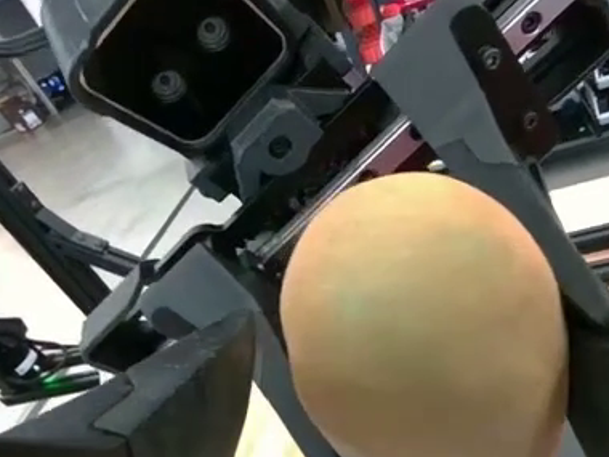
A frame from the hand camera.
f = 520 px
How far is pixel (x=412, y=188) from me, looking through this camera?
approx. 8.4 centimeters
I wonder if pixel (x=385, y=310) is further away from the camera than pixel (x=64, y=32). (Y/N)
N
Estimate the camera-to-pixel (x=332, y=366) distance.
approx. 8.4 centimeters
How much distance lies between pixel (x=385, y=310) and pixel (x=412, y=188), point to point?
approx. 2.1 centimeters
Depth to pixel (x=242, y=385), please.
approx. 9.5 centimeters
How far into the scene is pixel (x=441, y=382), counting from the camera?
approx. 7.8 centimeters
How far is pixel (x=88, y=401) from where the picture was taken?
approx. 6.7 centimeters
